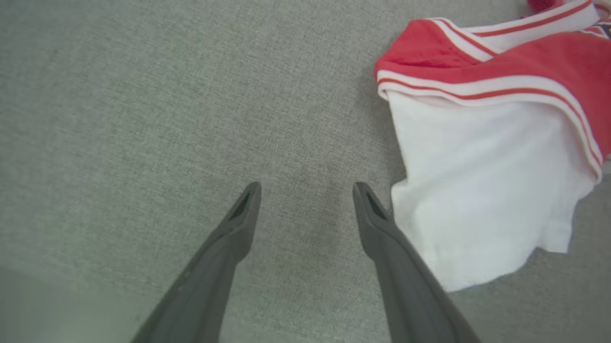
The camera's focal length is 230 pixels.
Which one is closer up, pixel (x=72, y=136) or pixel (x=515, y=280)?
Answer: pixel (x=72, y=136)
Distance from camera to pixel (x=128, y=49): does it exceed 80 millimetres? Answer yes or no.
Answer: yes
Quick one: how much further out is pixel (x=358, y=82) than pixel (x=218, y=250)? (in mm)
Answer: 62 millimetres
depth from camera for pixel (x=300, y=118)
(in mm)
Answer: 122 millimetres
Distance of pixel (x=494, y=164) from the lens? (in mm)
Answer: 115 millimetres
